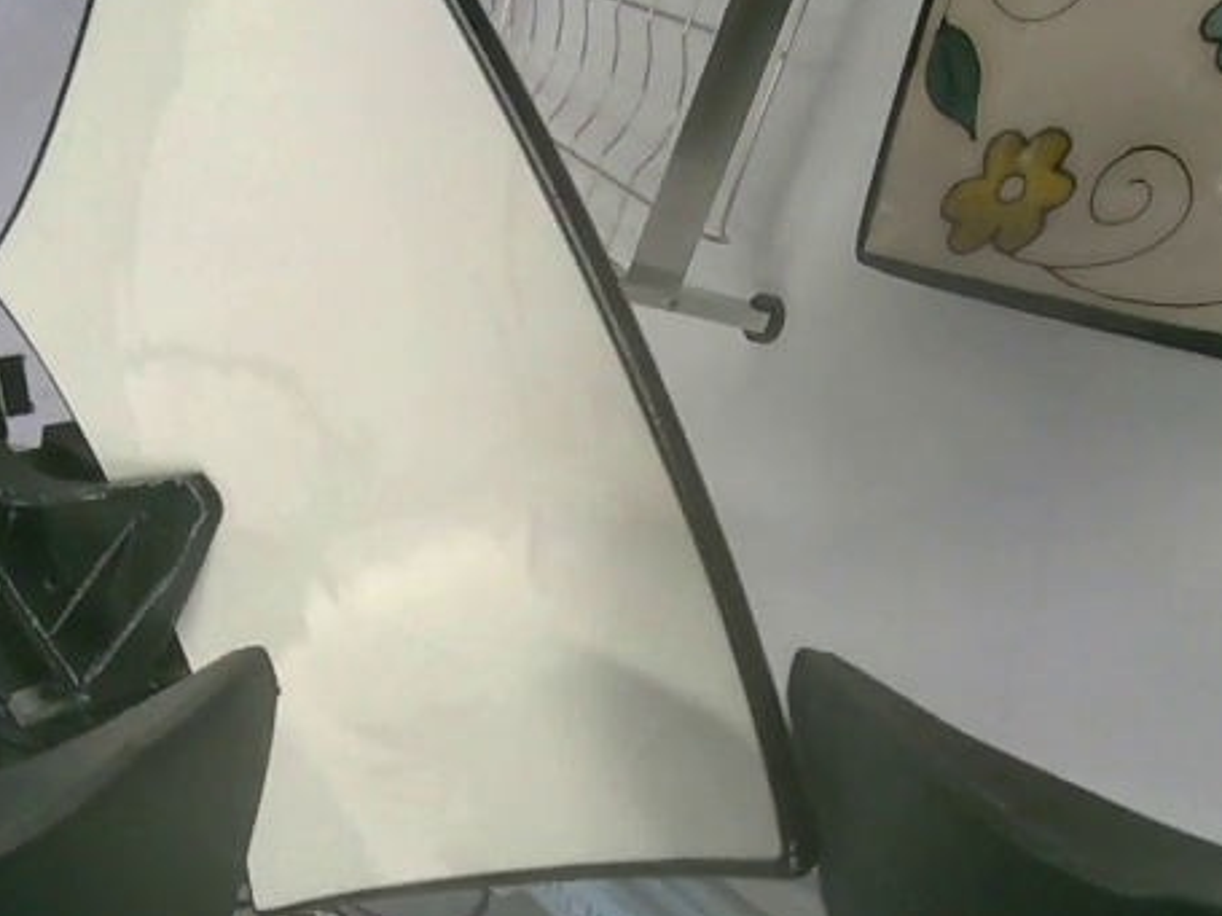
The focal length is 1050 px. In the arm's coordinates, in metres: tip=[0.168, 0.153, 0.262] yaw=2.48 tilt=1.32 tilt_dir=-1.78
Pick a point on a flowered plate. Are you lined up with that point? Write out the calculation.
Flowered plate: pixel (1137, 141)
Where the gripper would land if lowered straight down: (628, 664)
Offset right in the picture ~ -0.031 m, after correcting for the viewing angle (in raw pixels, the point is right of the landing spot)
Offset up in the picture ~ 0.166 m
Picture right, in the arm's axes = (cos(yaw), sin(yaw)) = (cos(2.48), sin(2.48)) = (-0.789, 0.614)
Picture up, in the arm's axes = (-sin(yaw), cos(yaw)) = (-0.614, -0.789)
Move = offset right * picture right + offset up * picture up = -0.031 * (-0.789, 0.614) + 0.166 * (-0.614, -0.789) = (-0.077, -0.150) m
Target = tip + move = (0.168, 0.153) + (-0.077, -0.150) = (0.091, 0.003) m
Distance to move = sqrt((-0.077)**2 + (-0.150)**2) = 0.169 m
Lined up (within 0.02 m)? 0.169 >= 0.02, so no
